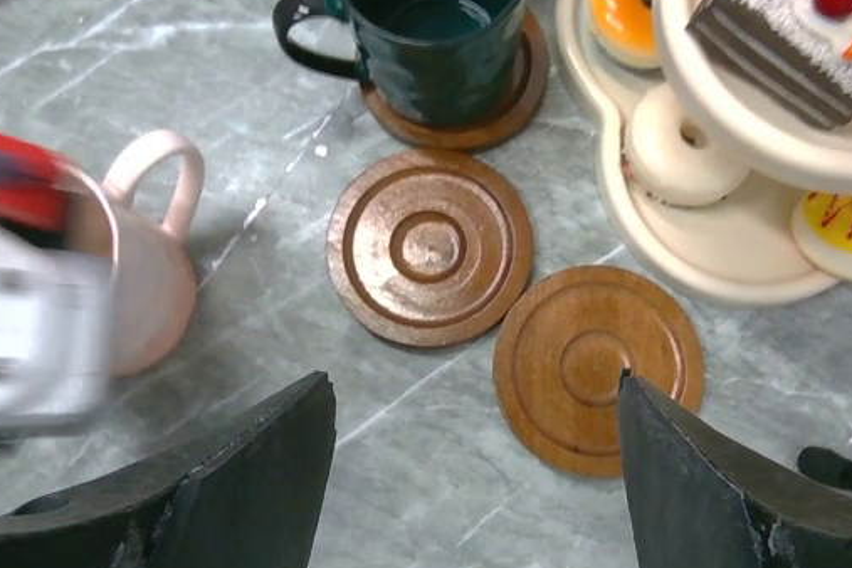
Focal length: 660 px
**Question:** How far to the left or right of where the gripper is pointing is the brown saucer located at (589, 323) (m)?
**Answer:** Right 0.052 metres.

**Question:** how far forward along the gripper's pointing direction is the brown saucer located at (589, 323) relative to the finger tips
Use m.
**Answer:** 0.136 metres.

